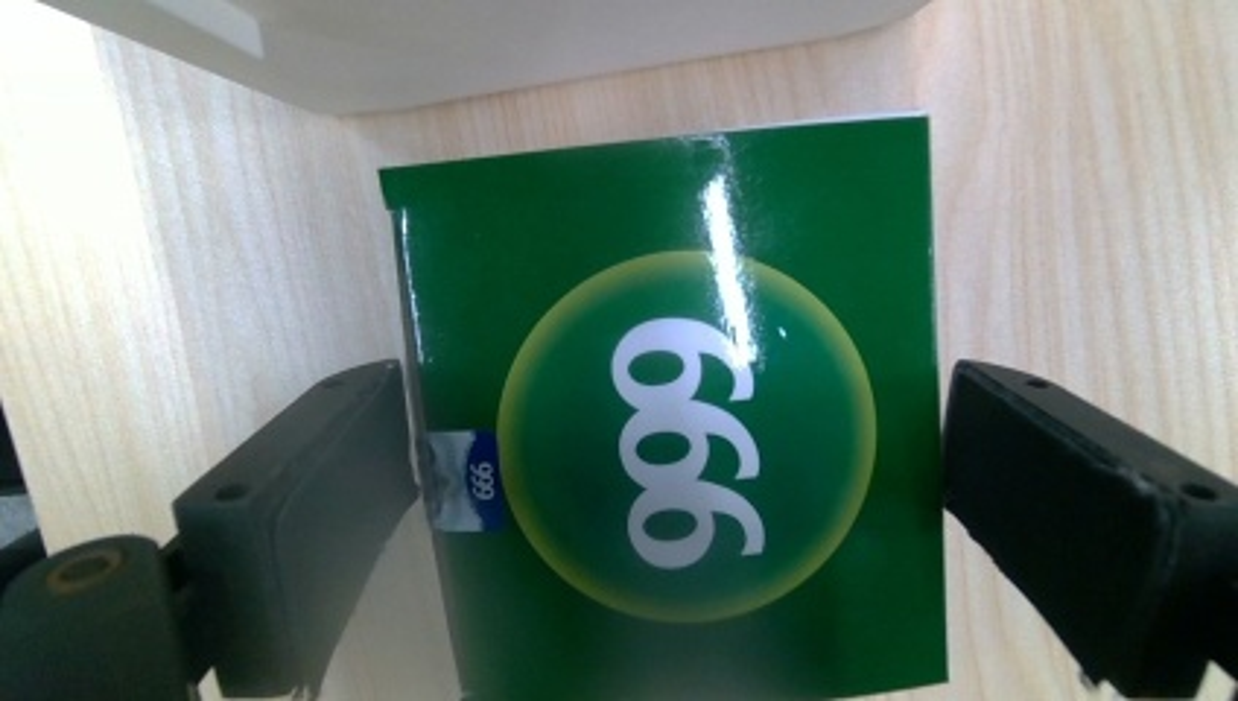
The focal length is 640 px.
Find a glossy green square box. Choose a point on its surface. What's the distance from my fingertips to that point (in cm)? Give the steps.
Where the fingertips would meet: pixel (668, 387), depth ≈ 11.2 cm
Glossy green square box: pixel (667, 290), depth ≈ 7.7 cm
Ahead = object depth − fingertip depth = 7.7 − 11.2 = -3.5 cm
Right of the fingertips ≈ -0.3 cm
Down from the fingertips ≈ -1.4 cm
Distance = √(ahead² + right² + down²) = √((-3.5)² + (-0.3)² + (-1.4)²) = 3.8 cm
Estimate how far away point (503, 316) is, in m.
0.078
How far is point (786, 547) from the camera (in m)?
0.082
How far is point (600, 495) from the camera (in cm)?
8.0
